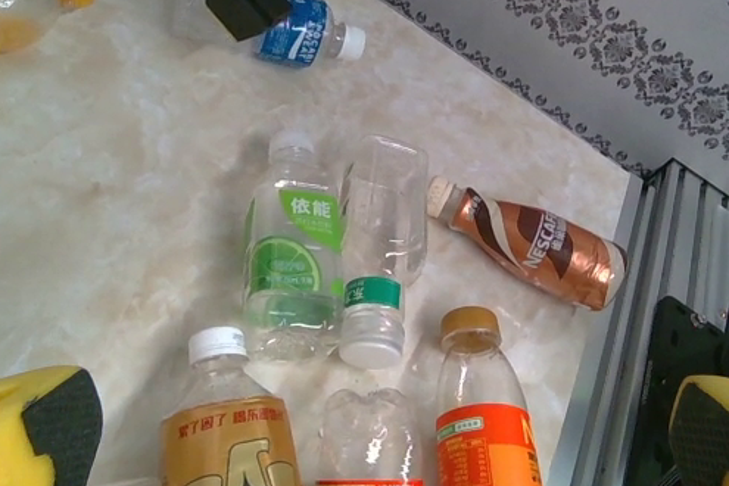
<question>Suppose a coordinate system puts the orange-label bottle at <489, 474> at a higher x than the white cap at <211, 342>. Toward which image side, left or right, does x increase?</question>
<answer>right</answer>
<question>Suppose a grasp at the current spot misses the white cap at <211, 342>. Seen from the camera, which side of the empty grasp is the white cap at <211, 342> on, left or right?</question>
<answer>left</answer>
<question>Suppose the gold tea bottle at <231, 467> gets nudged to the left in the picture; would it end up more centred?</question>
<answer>no</answer>
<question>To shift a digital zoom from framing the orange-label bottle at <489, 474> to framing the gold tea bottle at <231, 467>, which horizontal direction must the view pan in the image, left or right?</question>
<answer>left</answer>
